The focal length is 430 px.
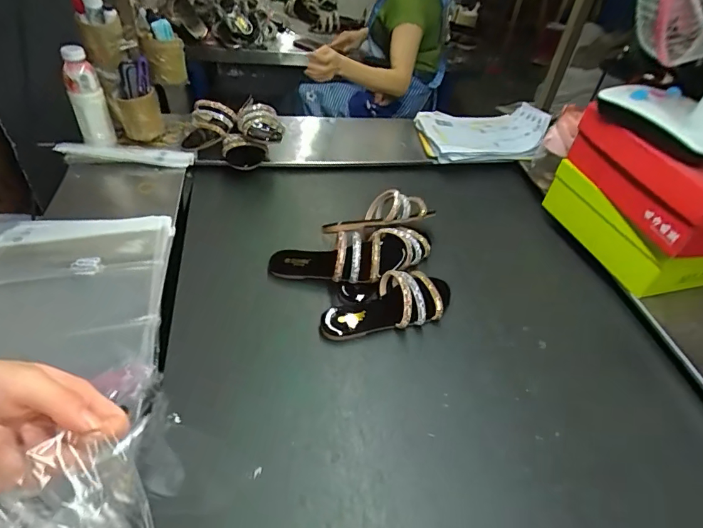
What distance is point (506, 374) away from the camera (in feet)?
2.243

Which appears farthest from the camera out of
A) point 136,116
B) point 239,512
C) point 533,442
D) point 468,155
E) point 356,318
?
point 468,155

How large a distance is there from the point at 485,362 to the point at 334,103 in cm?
117.1

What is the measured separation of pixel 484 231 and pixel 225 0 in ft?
4.490

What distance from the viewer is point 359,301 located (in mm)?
752

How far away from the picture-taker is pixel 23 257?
72.2cm

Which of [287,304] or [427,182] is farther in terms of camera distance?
[427,182]

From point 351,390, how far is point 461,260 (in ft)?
1.214

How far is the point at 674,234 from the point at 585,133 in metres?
0.265

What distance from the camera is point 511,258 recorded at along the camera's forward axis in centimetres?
87.3

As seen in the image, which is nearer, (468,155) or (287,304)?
(287,304)

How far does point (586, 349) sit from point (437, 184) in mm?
523

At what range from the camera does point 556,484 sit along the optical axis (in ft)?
1.854

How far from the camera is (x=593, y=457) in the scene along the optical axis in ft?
1.963

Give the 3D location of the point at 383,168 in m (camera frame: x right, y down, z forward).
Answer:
(0.081, -0.237, 1.085)

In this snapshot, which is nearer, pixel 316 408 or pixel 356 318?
pixel 316 408

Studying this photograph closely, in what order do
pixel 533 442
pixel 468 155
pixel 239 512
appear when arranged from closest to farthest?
pixel 239 512 → pixel 533 442 → pixel 468 155

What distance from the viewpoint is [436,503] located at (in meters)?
0.537

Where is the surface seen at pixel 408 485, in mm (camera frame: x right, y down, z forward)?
(72, 280, 552)

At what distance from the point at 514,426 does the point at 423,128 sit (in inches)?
33.00

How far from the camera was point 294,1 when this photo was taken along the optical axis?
91.61 inches

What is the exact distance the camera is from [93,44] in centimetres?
89.4

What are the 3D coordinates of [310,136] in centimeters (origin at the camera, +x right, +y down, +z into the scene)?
(-11.9, -37.0, 126.0)
